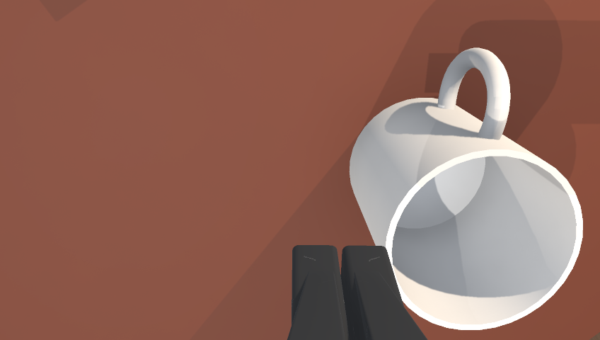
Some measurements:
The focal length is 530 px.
Relative to my fingertips, how far to the side is the mug at (470,212)? No need to be exact.
=> 10 cm to the right.
How far past the fingertips, in the pointing direction, is the mug at (470,212)? No need to be exact.
=> 21 cm.
In which lateral direction, left or right, does point (102,154) sit relative to the gripper?
=> Left.
What's the horizontal offset of point (391,185) from the tool tip in this view? No need to be exact.
=> 4 cm to the right.
What forward advance puts the fingertips level with point (102,154)? No need to be exact.
=> 21 cm.
